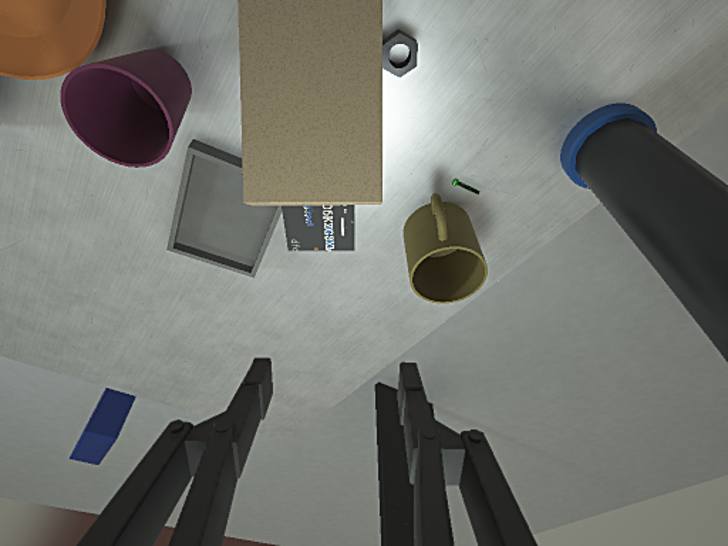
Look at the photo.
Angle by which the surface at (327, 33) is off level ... 37°
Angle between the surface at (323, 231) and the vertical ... 90°
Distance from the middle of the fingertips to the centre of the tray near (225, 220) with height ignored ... 195 millimetres
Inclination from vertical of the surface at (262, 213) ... 90°
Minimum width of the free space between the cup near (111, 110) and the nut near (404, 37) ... 182 millimetres
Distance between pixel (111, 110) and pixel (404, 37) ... 270 millimetres
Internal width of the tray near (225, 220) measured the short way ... 100 millimetres
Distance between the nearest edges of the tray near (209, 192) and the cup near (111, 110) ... 27 millimetres
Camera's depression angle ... 48°
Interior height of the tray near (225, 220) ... 13 millimetres
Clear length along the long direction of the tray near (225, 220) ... 139 millimetres
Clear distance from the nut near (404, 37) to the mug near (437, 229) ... 122 millimetres
